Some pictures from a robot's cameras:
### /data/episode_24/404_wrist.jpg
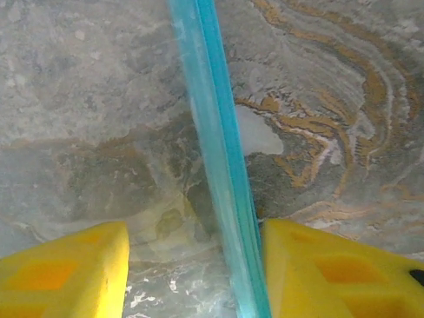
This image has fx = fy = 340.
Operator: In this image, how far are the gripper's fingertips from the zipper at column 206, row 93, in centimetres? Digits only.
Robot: 4.0
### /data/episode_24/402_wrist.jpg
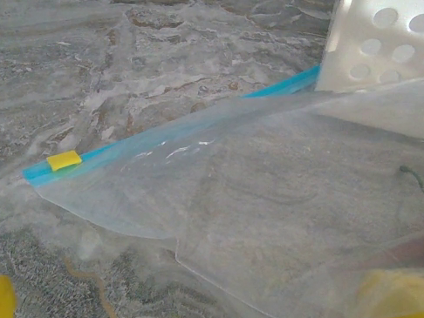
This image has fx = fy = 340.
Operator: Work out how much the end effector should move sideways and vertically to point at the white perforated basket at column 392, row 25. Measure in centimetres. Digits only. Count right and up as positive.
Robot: 9.9, 6.2
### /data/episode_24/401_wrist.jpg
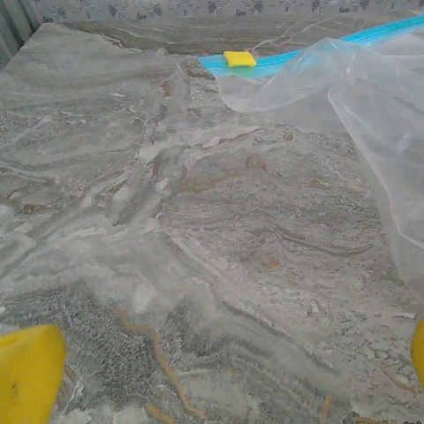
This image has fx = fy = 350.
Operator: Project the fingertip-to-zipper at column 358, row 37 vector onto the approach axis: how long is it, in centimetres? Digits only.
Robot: 28.3
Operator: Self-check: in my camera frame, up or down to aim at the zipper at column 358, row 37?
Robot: up
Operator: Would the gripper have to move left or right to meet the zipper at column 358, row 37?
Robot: right
